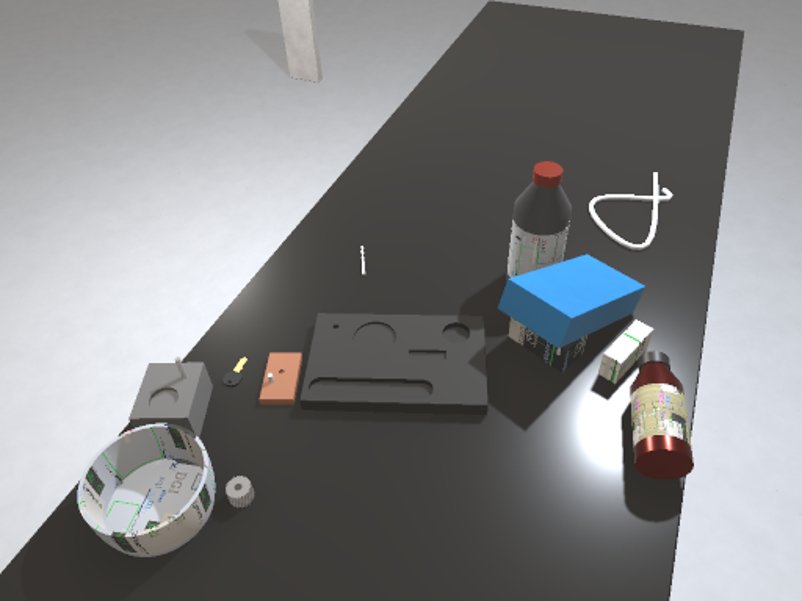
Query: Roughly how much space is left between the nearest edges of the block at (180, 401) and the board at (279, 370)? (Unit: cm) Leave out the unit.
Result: 5.5
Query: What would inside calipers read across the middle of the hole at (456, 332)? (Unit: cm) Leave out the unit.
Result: 3.1
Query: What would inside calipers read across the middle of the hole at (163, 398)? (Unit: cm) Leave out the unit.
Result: 2.8
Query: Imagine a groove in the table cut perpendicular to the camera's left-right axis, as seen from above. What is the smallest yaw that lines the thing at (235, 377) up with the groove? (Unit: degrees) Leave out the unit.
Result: 20
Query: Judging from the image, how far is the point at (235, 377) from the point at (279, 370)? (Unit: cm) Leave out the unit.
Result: 4.8
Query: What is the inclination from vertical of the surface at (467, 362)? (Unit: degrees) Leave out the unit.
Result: 90
